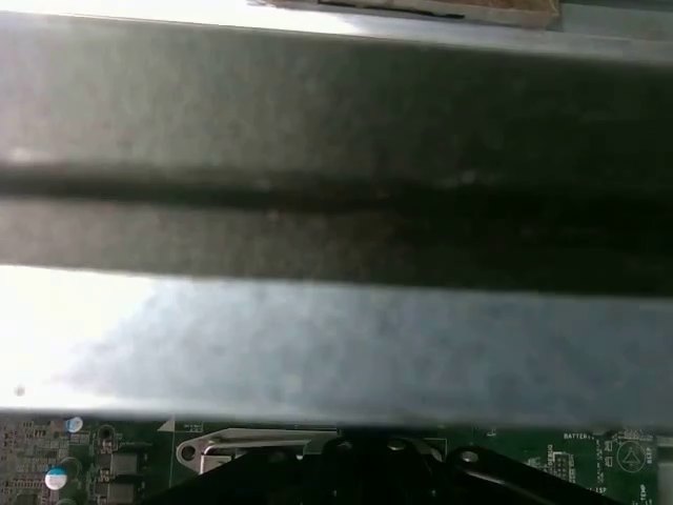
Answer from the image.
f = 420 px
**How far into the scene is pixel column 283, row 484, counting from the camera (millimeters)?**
Around 120 millimeters

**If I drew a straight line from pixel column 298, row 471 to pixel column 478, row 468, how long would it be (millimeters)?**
Around 55 millimeters

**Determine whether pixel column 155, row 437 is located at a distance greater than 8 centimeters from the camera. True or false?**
True

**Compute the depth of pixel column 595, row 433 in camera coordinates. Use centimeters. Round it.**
Around 17 centimeters

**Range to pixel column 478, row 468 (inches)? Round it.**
Around 5 inches

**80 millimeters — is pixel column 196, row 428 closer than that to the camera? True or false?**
False

